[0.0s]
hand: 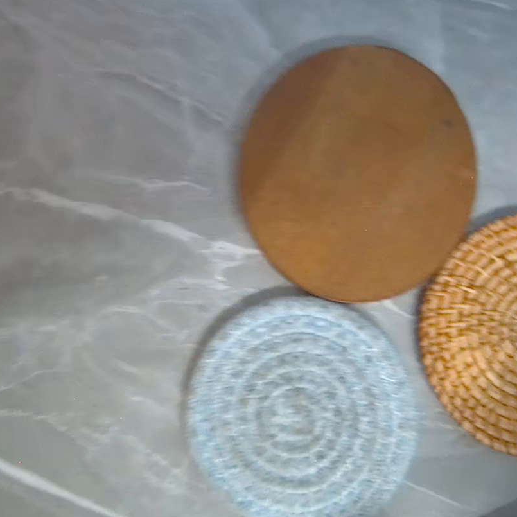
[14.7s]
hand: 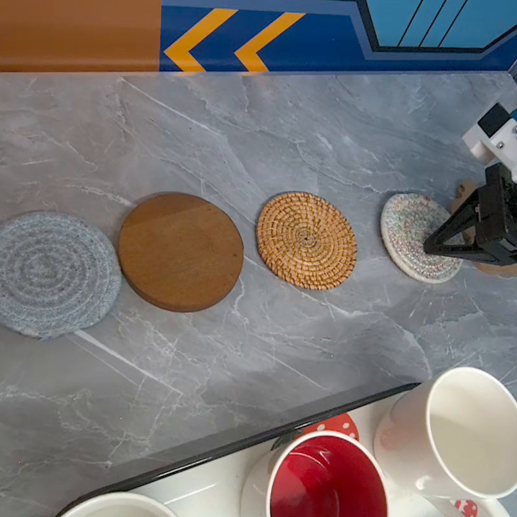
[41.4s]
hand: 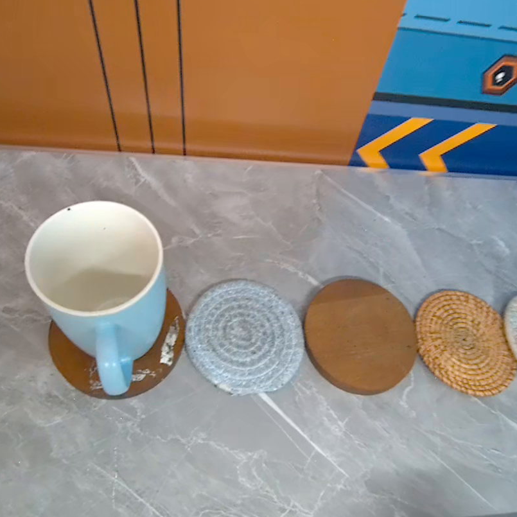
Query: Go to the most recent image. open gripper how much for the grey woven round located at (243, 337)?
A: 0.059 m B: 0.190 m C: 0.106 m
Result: C: 0.106 m
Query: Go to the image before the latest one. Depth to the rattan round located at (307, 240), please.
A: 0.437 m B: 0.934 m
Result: A: 0.437 m
